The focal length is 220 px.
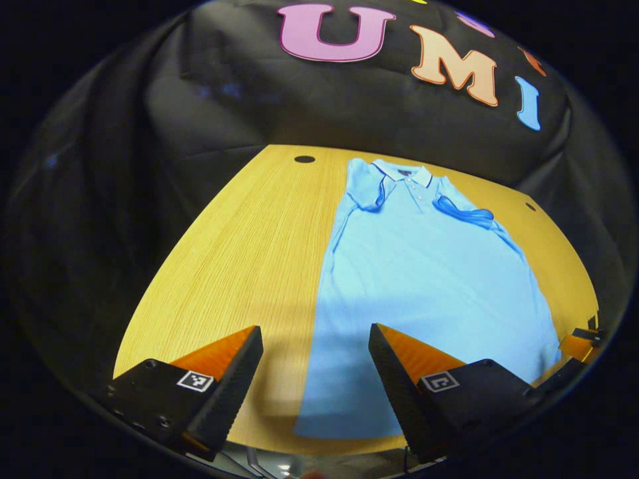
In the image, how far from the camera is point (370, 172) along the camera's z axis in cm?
44.7

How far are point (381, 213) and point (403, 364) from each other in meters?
0.286

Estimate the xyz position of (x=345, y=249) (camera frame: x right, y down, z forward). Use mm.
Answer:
(34, 14, 272)

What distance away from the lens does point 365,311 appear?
0.671 feet

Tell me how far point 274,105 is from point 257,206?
0.400 metres

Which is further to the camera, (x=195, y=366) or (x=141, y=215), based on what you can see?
(x=141, y=215)

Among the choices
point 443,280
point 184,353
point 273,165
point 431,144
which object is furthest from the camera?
point 431,144

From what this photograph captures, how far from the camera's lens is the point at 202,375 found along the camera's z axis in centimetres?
6.5

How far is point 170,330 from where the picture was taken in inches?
6.40

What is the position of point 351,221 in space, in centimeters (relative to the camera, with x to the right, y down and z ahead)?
(4.8, -3.1, 31.5)

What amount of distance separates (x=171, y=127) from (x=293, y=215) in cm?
54.2

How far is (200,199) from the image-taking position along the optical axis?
0.637m

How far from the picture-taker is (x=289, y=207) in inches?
13.28

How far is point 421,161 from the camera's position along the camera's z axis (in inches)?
22.73

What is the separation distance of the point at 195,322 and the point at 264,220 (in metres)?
0.190

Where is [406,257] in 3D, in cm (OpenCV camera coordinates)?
(11.6, 2.6, 26.6)

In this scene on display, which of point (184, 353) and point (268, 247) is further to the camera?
point (268, 247)

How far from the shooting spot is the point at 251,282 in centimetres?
22.5

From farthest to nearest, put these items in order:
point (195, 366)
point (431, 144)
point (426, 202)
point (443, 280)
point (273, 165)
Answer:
point (431, 144), point (273, 165), point (426, 202), point (443, 280), point (195, 366)

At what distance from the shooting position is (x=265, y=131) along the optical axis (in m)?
0.544

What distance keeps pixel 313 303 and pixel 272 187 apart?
0.267m

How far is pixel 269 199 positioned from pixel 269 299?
20.7 centimetres
